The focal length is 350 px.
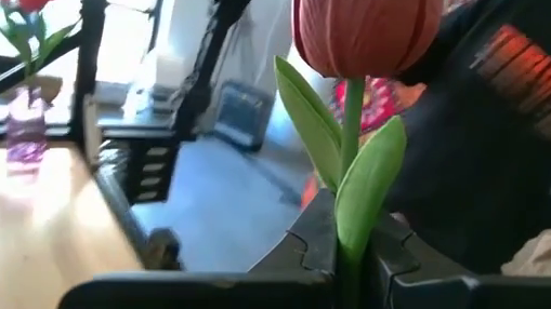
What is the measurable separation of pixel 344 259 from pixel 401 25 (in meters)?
0.06

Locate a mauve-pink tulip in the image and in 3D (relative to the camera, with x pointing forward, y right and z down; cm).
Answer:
(371, 5), at (8.6, 2.4, -3.8)

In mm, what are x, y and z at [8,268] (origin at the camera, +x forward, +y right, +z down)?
(460, -329, 141)

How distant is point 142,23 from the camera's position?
338.0 centimetres

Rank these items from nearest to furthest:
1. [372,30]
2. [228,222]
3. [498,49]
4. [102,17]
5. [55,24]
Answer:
1. [372,30]
2. [498,49]
3. [55,24]
4. [102,17]
5. [228,222]

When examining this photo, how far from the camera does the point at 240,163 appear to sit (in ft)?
10.20

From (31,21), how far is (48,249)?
0.34 meters

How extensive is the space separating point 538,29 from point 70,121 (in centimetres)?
88.1

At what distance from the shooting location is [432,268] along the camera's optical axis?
0.200 ft

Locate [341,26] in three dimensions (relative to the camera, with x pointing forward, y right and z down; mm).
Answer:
(89, 17, -33)

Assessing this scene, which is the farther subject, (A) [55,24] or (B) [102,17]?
(B) [102,17]

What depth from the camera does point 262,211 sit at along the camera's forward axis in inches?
97.59

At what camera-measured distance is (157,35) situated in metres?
3.41

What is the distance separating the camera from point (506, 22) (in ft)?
1.66

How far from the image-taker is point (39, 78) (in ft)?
2.20

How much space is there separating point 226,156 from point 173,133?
2.25 meters

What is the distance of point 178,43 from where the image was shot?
11.106 feet

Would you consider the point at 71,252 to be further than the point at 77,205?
No
